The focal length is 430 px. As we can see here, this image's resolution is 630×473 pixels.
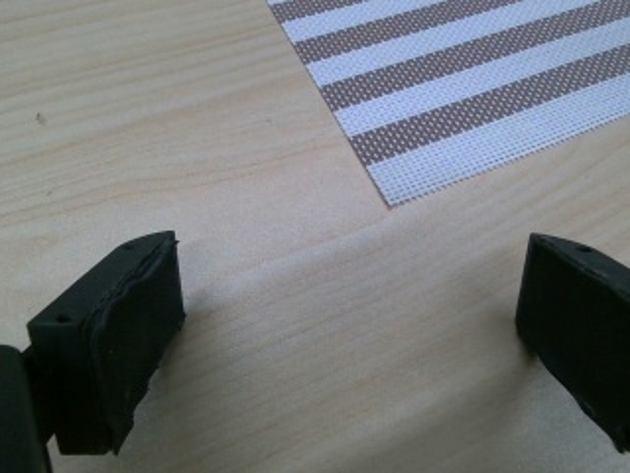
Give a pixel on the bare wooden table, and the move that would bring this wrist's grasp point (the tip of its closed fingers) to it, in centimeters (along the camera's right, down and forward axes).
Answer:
(97,138), offset (-7.5, -3.5, 1.3)

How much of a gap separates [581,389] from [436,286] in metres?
0.041

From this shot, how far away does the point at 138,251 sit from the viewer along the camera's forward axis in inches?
3.14

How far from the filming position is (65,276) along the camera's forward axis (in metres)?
0.105

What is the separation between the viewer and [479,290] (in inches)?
4.16

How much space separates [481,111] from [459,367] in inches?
3.10

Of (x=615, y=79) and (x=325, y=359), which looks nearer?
(x=325, y=359)

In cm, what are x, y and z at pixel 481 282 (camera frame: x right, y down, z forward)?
(4.2, 1.2, 10.7)

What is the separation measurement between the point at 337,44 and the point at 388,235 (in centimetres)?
7.4

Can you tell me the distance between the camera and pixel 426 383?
0.313 ft

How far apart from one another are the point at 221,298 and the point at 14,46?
120 millimetres

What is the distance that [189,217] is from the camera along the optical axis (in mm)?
113

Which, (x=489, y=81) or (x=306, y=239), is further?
(x=489, y=81)

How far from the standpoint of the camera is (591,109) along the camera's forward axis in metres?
0.133

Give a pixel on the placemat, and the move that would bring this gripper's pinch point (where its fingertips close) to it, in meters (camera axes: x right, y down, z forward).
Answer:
(510, 89), offset (0.053, -0.053, 0.024)

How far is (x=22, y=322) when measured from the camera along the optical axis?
100 mm

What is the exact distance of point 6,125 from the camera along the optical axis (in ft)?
0.419

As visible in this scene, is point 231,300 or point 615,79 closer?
point 231,300

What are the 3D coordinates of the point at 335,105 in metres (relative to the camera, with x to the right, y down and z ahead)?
(0.006, -0.041, 0.132)
